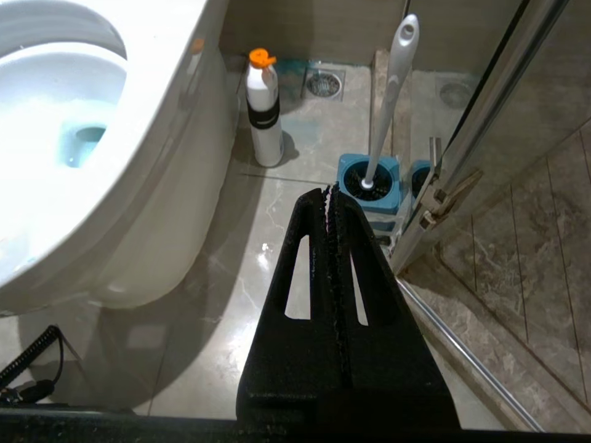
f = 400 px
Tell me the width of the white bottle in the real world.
About 2 inches.

